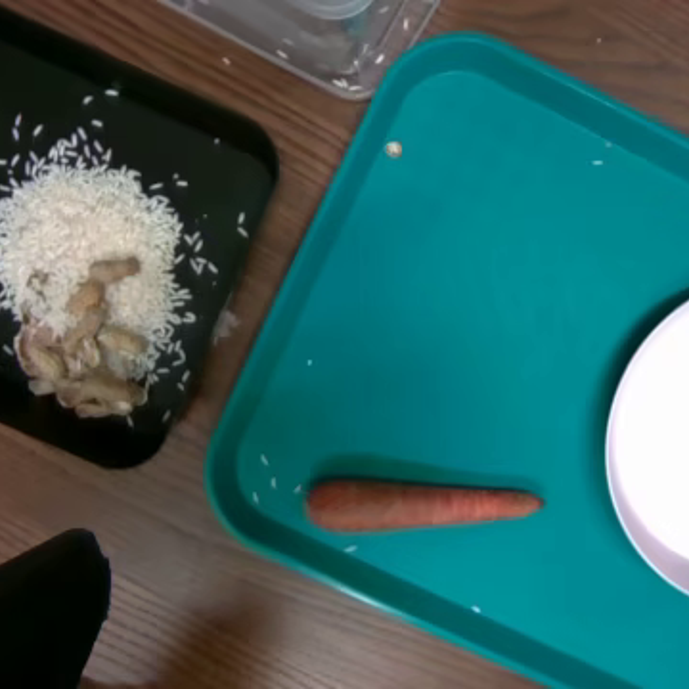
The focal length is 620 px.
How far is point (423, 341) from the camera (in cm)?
34.6
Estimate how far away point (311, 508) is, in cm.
32.8
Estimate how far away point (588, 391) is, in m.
0.351
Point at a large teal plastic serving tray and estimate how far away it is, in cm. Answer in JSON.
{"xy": [506, 249], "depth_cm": 34.5}
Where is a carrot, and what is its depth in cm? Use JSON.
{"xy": [353, 506], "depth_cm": 32.8}
